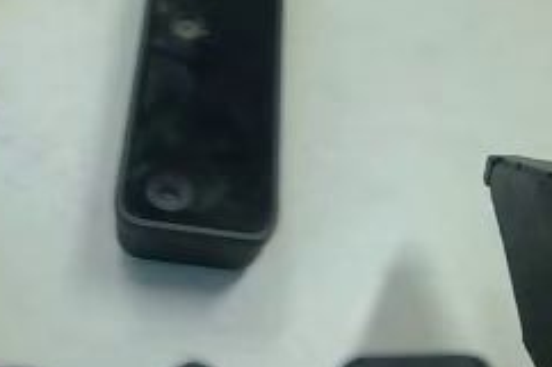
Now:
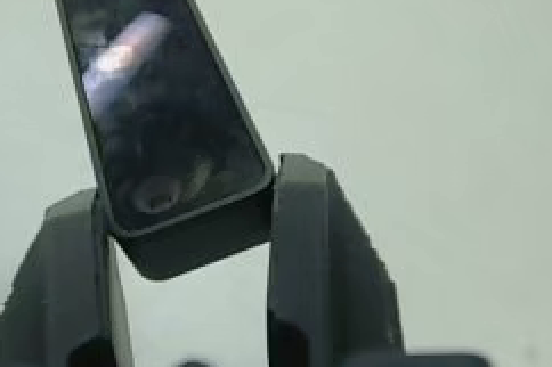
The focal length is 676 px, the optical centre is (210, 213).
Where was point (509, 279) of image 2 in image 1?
out of view
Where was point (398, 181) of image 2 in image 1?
out of view
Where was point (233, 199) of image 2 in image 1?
on the gripper
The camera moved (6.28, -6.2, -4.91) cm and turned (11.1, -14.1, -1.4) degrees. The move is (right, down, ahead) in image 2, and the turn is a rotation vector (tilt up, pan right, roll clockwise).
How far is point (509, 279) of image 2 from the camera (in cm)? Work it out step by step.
Match in image 1: out of view, so can't triangulate
Estimated depth ≈ 21.7 cm
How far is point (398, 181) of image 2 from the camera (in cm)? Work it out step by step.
Match in image 1: out of view, so can't triangulate
Estimated depth ≈ 24.5 cm
